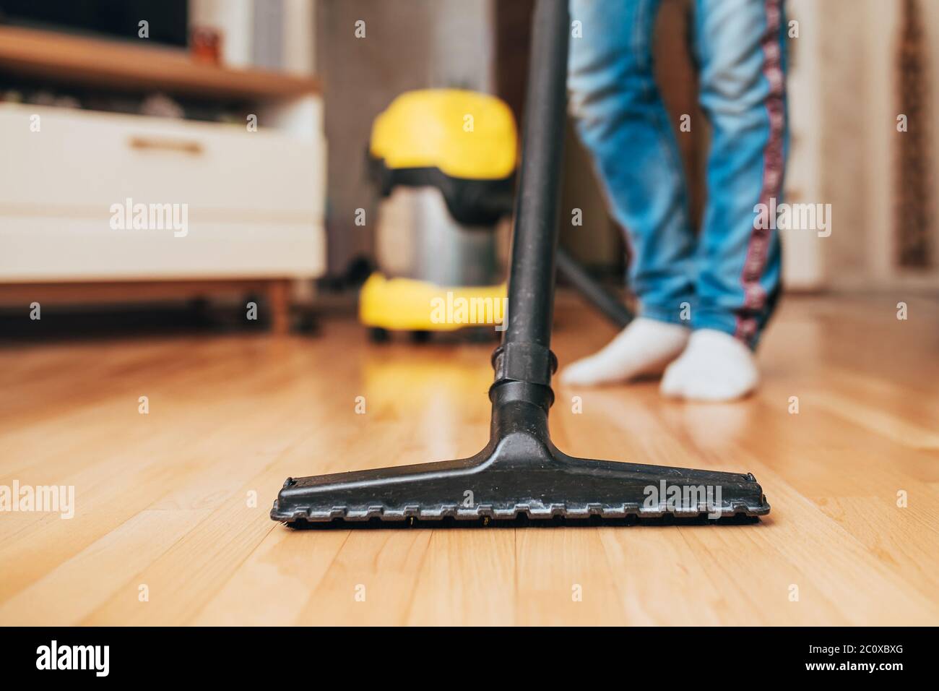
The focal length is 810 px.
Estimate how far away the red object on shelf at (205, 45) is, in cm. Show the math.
Edges: (205, 26), (205, 61)
True size ≈ 8.9 cm
Size in the image = 61 - 26 = 35 px
Distance from the camera = focal length × true size / size in the image = 810 × 8.9 / 35 = 206.0 cm
